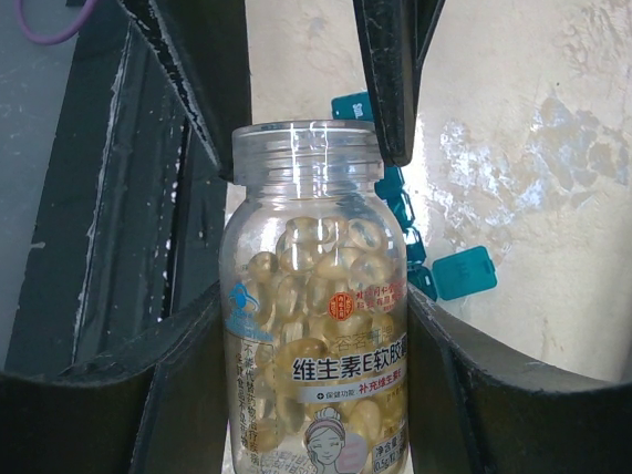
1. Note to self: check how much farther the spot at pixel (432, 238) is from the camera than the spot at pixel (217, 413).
About 8.5 inches.
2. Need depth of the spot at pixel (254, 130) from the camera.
It's roughly 4.0 inches from the lens.
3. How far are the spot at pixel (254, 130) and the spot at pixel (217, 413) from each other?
Estimated: 2.8 inches.
